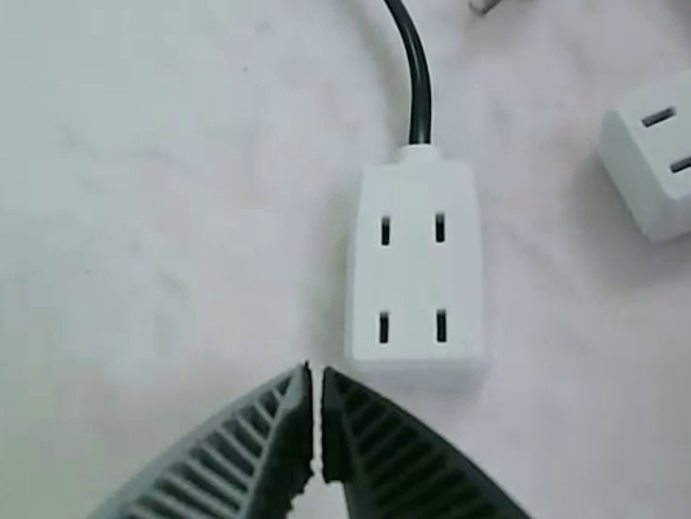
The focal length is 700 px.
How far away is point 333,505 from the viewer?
0.154 m

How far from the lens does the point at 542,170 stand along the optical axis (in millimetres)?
169

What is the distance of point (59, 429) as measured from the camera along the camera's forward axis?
176mm

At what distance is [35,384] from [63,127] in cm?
7.6

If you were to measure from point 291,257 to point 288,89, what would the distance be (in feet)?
0.163

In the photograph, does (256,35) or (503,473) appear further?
(256,35)

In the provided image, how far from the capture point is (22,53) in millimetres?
222

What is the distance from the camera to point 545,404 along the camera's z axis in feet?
0.497

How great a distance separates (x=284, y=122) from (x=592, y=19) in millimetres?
84

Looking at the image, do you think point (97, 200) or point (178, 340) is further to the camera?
point (97, 200)

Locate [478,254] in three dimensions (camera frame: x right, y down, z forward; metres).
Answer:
(0.028, -0.001, 0.146)

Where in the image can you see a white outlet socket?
(414, 264)

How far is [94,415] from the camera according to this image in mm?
175

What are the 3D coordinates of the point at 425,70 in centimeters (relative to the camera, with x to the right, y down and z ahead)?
(2.0, -4.7, 17.4)

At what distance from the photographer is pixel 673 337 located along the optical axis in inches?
5.91

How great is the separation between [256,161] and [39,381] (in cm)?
7.9

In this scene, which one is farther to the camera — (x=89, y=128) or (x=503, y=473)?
(x=89, y=128)

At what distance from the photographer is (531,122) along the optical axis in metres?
0.174
